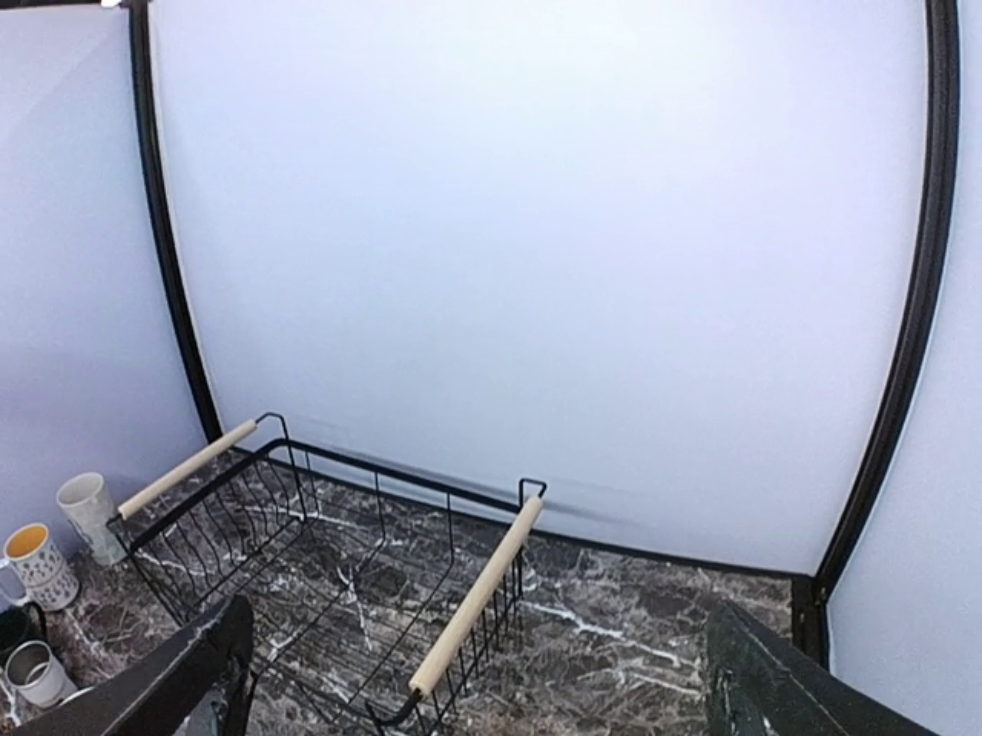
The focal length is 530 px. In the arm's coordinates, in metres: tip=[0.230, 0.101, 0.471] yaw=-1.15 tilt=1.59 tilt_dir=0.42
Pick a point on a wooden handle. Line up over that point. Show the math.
Wooden handle: pixel (441, 655)
Where the gripper would land: below the image
Offset right in the image ≈ -0.041 m
Offset up in the image ≈ 0.183 m
Image right, in the arm's axes = (cos(yaw), sin(yaw)) = (cos(-1.15), sin(-1.15)) = (0.408, -0.913)
Image up, in the arm's axes = (-sin(yaw), cos(yaw)) = (0.913, 0.408)
Move = offset right × image right + offset up × image up = -0.041 × (0.408, -0.913) + 0.183 × (0.913, 0.408) = (0.150, 0.112) m
Goal = tip + move = (0.230, 0.101) + (0.150, 0.112) = (0.380, 0.213) m
Distance to move = √(0.150² + 0.112²) = 0.187 m
Lined up to begin with (within 0.02 m)? 0.187 ≥ 0.02, so no
